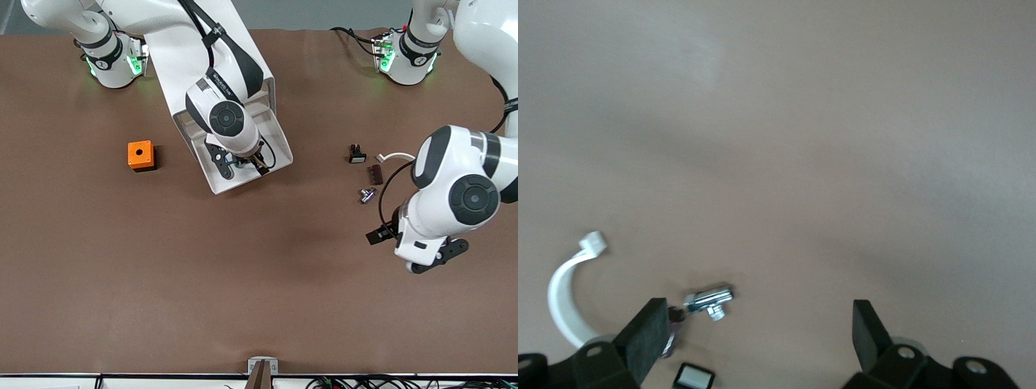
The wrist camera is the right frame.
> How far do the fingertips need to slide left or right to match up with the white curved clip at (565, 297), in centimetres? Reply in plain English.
Compared with the fingertips, the white curved clip at (565, 297) sits off to the side by 28 cm to the left.
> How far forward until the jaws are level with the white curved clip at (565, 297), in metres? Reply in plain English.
In the gripper's forward direction, the gap from the tips to the white curved clip at (565, 297) measures 0.24 m.
